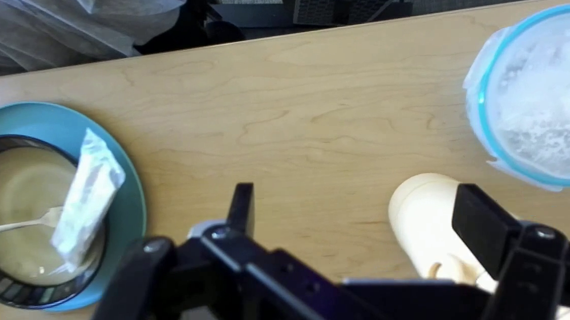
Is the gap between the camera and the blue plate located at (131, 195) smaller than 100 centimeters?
Yep
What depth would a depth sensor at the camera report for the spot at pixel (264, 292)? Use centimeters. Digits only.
8.9
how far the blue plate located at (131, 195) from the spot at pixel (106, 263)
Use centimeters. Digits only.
9.3
